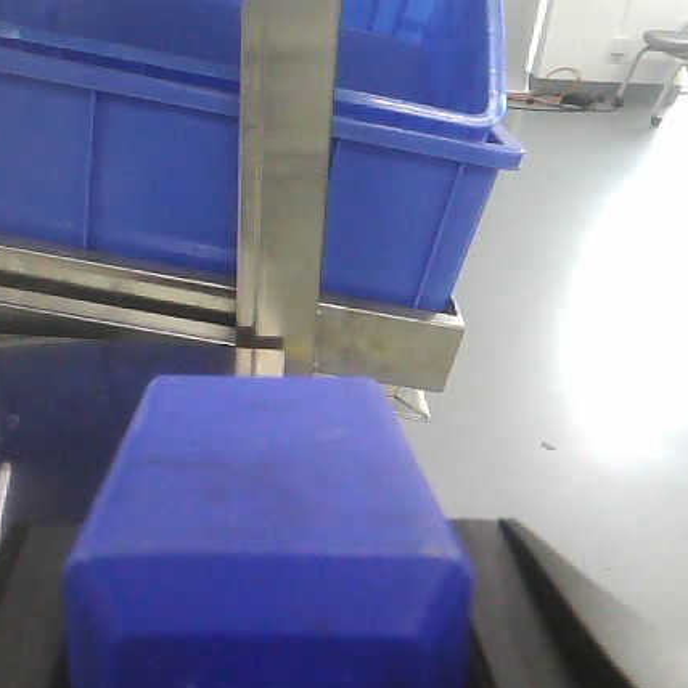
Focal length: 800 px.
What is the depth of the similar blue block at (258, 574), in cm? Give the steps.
Actual size ~ 3.9 cm
Edges: (66, 574), (471, 574)
Apparent size = 471 - 66 = 405 px
Distance = focal length * actual size / apparent size = 800 * 3.9 / 405 = 7.7 cm
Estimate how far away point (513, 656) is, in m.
0.084
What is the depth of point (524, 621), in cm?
9.0
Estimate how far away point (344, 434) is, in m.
0.105
